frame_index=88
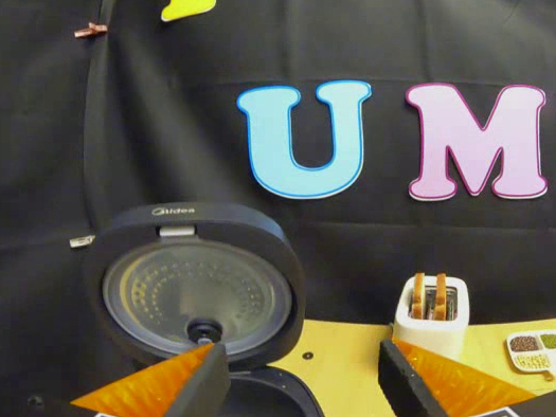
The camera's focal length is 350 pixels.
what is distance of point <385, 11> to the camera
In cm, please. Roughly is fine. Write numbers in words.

Sixty-three centimetres.

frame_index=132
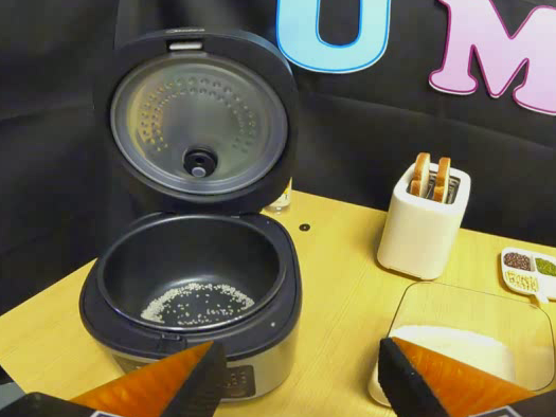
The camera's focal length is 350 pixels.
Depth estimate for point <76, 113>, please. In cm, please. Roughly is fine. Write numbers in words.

Eighty-one centimetres.

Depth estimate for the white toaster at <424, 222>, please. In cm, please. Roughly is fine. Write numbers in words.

Forty-seven centimetres.

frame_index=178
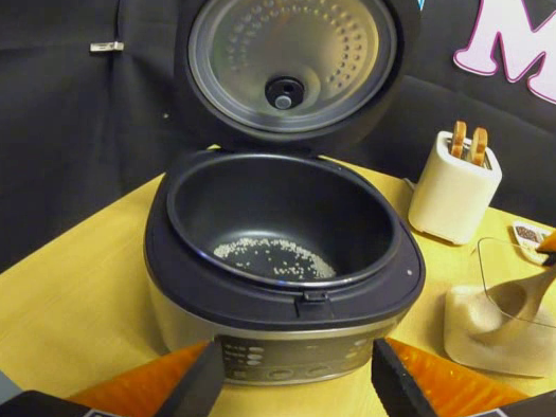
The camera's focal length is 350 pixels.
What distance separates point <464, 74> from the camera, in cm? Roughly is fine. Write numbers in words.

Fifty-nine centimetres.

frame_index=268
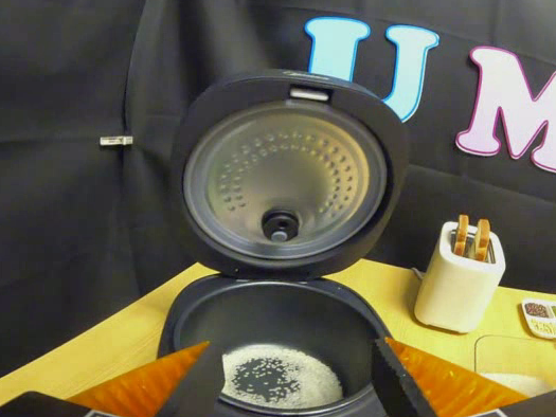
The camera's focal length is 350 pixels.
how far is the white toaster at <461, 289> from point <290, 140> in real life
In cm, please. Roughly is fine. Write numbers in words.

Thirty-nine centimetres.

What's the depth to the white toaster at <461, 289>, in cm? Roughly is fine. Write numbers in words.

Forty-six centimetres.

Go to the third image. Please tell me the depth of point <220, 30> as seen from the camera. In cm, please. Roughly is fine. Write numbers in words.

Twenty-six centimetres.

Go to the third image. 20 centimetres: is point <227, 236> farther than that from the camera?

Yes.

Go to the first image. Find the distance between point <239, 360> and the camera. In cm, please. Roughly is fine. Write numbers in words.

Thirty-five centimetres.

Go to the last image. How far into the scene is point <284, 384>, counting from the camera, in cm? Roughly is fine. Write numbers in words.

Thirty-three centimetres.

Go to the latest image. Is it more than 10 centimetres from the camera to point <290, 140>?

Yes.

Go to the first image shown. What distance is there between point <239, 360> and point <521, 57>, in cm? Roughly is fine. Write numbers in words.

Eighty-one centimetres.

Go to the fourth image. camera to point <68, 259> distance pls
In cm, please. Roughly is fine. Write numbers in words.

Seventy-seven centimetres.

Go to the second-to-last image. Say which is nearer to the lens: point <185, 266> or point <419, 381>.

Point <419, 381>.

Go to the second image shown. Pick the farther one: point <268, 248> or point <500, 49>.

Point <500, 49>.

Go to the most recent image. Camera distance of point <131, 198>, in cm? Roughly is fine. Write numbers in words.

Ninety-one centimetres.

